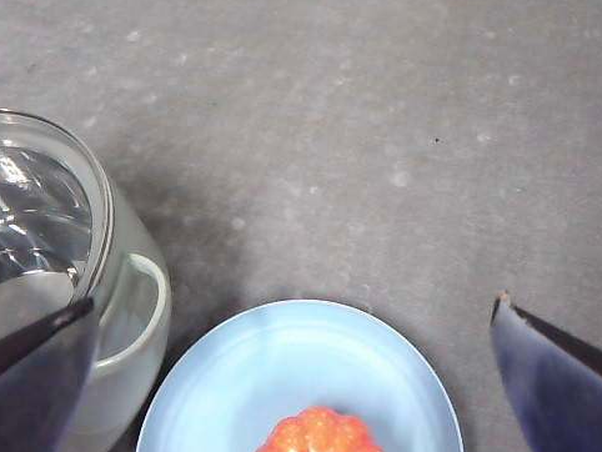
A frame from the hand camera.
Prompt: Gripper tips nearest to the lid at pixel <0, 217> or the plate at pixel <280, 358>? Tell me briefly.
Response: Go with the plate.

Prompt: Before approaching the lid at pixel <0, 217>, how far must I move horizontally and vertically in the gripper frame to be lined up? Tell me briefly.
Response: The gripper should go 221 mm left and 90 mm down.

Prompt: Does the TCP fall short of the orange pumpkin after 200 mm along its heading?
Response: No

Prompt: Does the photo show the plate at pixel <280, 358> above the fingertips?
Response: No.

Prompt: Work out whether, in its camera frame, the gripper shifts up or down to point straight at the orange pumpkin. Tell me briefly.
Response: Down, in the camera frame.

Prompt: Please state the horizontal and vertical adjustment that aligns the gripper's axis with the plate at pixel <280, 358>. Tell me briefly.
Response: It's 11 mm left and 174 mm down.

